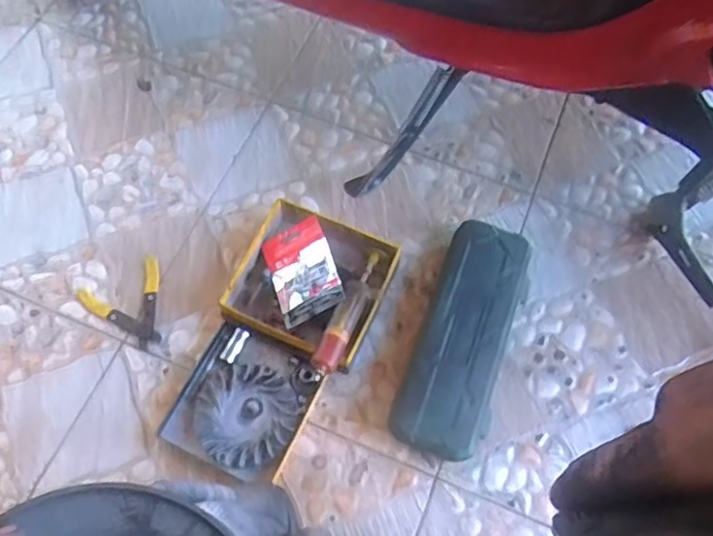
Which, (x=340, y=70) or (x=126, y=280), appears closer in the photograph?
(x=126, y=280)

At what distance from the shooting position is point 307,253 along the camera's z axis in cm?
76.2

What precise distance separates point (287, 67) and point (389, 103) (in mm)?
167

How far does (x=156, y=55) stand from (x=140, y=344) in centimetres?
46.6

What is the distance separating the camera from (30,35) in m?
0.966

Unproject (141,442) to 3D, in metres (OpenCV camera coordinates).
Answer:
(-0.245, 0.198, 0.707)

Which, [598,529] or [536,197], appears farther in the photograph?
[536,197]

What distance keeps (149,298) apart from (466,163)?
467 millimetres

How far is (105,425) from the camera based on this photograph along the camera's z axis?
71.8 cm

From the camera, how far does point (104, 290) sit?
0.784m

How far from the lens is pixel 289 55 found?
0.965m

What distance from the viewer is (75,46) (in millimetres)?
957

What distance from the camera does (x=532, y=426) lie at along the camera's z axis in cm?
73.3

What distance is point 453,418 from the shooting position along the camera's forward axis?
0.669 m

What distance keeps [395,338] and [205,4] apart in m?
0.638

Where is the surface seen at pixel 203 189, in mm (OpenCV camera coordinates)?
(-211, -108, 855)

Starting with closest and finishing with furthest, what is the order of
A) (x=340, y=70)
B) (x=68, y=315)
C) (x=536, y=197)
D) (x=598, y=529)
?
(x=598, y=529) → (x=68, y=315) → (x=536, y=197) → (x=340, y=70)

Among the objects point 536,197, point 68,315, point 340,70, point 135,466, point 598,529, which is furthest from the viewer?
point 340,70

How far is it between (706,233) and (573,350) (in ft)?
0.932

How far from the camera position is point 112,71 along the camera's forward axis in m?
0.936

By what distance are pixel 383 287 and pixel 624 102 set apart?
33.1cm

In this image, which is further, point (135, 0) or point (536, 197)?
point (135, 0)

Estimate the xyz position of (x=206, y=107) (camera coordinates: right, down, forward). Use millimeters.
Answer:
(-222, -237, 916)
